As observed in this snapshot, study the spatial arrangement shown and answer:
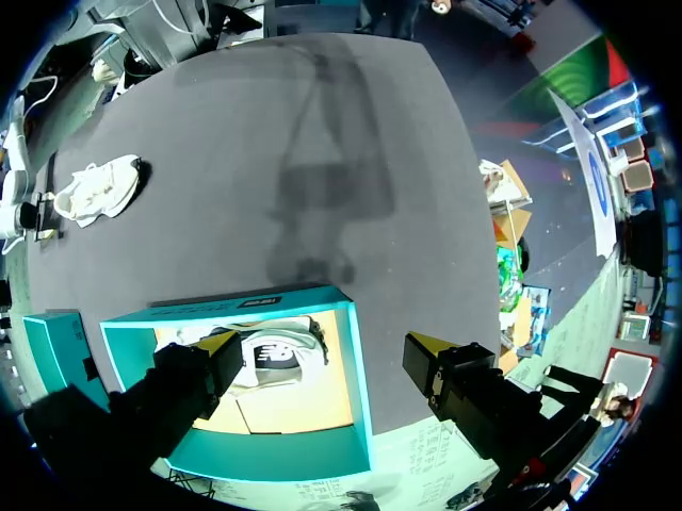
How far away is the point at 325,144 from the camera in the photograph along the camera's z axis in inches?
14.51

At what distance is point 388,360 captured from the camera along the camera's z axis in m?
0.374

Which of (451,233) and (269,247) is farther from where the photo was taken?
(451,233)

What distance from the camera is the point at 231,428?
323 millimetres

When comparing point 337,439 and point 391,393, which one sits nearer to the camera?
point 337,439

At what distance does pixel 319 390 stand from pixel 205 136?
20.48 inches

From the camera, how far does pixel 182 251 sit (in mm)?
335

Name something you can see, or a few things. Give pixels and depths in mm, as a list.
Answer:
- shoe (275, 355): 302 mm

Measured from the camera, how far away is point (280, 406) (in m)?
0.339

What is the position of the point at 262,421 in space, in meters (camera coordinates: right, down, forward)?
(-0.136, 0.320, 0.332)

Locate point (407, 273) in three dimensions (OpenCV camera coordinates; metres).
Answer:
(0.130, 0.032, 0.381)

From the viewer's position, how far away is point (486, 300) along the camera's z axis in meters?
0.404

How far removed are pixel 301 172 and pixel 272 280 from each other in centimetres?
18.5

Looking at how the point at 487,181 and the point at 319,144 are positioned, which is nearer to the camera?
the point at 319,144

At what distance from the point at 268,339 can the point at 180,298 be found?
0.664 ft

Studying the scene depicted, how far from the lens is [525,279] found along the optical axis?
1.175 m

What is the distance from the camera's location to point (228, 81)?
0.346m

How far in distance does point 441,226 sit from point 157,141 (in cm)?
61.7
